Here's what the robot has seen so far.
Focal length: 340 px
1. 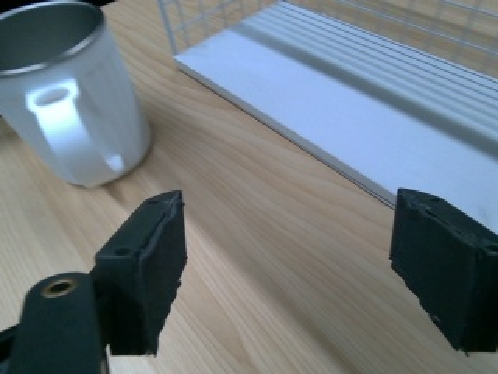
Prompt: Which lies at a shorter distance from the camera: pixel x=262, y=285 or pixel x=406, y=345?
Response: pixel x=406, y=345

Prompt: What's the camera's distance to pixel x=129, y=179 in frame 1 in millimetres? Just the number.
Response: 261

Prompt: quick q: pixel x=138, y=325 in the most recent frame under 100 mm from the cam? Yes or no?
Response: Yes.

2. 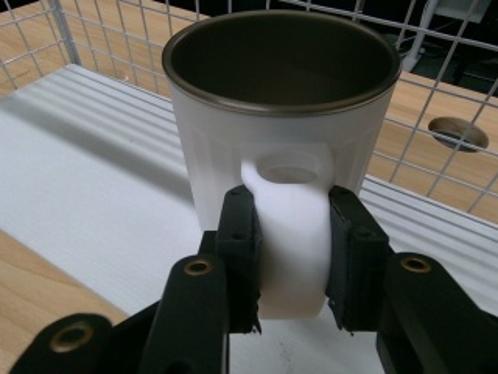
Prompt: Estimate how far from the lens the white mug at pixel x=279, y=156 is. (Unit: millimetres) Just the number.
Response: 90

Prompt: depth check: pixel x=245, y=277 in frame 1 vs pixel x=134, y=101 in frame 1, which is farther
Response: pixel x=134, y=101 in frame 1

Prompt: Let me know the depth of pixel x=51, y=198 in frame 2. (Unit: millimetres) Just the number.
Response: 210

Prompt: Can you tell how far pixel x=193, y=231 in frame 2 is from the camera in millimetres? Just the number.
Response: 194

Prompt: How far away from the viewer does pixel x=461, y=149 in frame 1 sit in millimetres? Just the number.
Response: 225

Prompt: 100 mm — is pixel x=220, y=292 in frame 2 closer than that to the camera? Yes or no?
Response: Yes.

